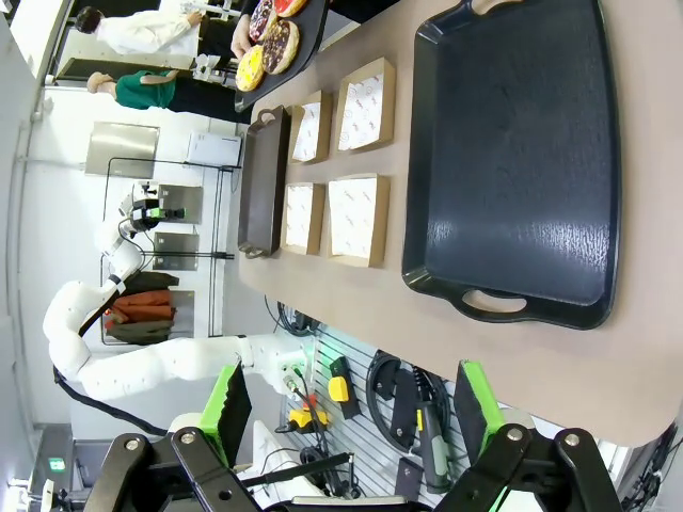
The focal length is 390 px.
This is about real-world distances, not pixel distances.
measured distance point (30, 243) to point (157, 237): 142 cm
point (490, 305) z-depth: 41 cm
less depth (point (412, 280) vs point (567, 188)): point (567, 188)
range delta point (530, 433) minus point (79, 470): -317 cm
